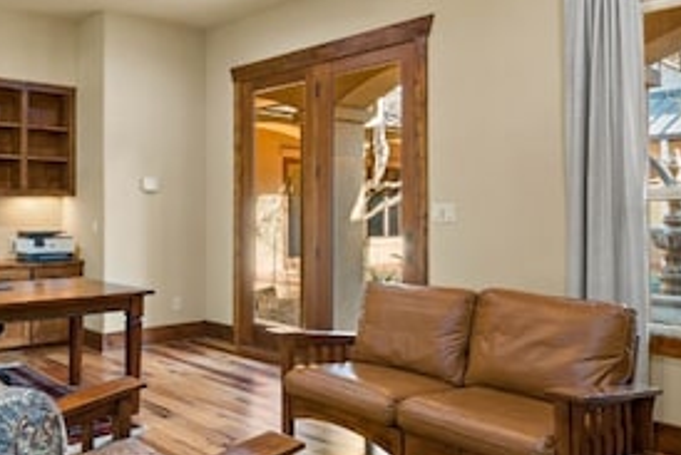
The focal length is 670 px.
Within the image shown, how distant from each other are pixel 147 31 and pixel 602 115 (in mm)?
3870

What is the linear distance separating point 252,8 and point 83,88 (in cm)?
169

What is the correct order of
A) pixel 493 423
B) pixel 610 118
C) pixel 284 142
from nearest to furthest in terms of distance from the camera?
pixel 493 423 → pixel 610 118 → pixel 284 142

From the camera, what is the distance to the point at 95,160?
5.66 m

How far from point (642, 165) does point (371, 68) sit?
2.01 metres

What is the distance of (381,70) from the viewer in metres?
5.11

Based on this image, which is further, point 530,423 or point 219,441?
point 219,441

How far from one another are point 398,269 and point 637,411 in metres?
2.13

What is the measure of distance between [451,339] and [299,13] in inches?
128

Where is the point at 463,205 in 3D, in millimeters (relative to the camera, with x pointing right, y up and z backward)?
(725, 142, -4605)

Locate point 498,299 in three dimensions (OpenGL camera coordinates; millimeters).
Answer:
(698, -344, -3450)

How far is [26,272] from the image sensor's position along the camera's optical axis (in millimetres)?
5198

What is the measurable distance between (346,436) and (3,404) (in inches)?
106

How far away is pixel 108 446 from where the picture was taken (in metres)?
2.08

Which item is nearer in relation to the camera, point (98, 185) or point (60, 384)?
point (60, 384)

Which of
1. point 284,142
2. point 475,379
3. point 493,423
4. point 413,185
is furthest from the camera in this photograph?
point 284,142

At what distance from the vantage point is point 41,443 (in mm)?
1327

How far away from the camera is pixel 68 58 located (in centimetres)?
588

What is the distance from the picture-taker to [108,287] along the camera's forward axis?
13.3 ft

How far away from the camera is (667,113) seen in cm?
400

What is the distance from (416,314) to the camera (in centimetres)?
352

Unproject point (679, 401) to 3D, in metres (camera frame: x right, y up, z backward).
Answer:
(1.63, -0.88, -3.86)

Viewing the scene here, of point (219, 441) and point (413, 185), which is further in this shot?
point (413, 185)
